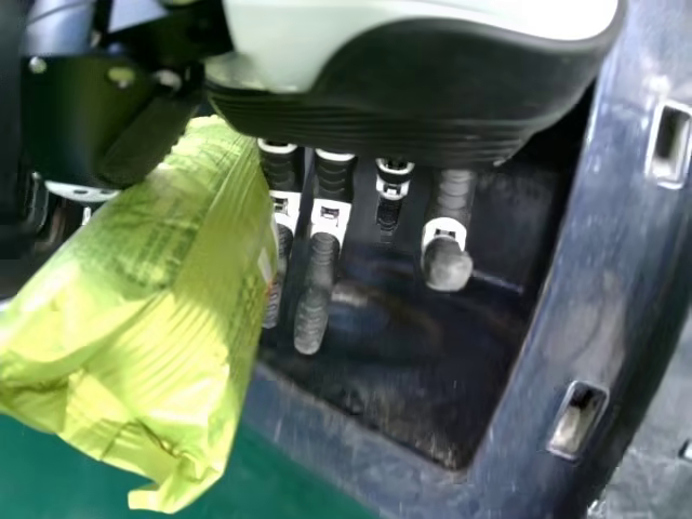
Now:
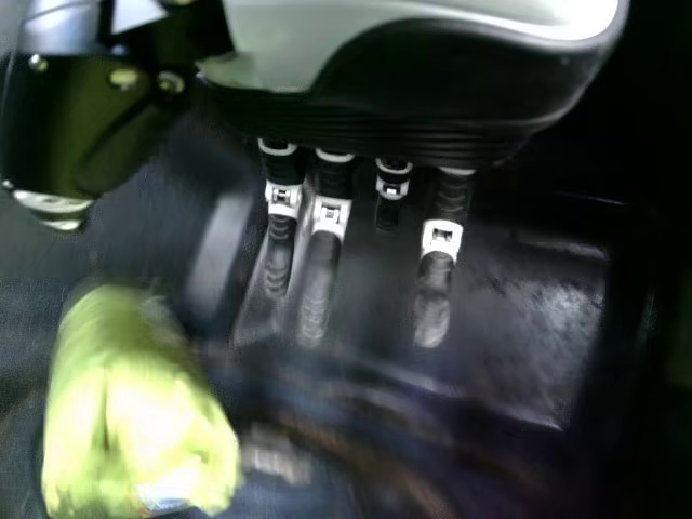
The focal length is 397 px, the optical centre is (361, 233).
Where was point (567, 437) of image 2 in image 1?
[525, 297]
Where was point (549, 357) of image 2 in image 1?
[516, 243]
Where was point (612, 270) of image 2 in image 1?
[560, 188]
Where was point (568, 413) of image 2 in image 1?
[528, 281]
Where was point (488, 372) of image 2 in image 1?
[476, 251]
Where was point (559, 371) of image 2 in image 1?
[523, 252]
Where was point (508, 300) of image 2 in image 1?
[490, 203]
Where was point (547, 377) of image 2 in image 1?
[515, 256]
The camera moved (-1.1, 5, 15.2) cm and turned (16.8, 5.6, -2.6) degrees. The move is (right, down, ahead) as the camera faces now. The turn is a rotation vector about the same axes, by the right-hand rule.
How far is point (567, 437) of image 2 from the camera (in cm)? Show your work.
In image 1: (525, 297)
Lens distortion: too large to triangulate
Depth ≈ 23.1 cm
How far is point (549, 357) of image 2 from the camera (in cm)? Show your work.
In image 1: (516, 243)
Lens distortion: too large to triangulate
Depth ≈ 26.4 cm
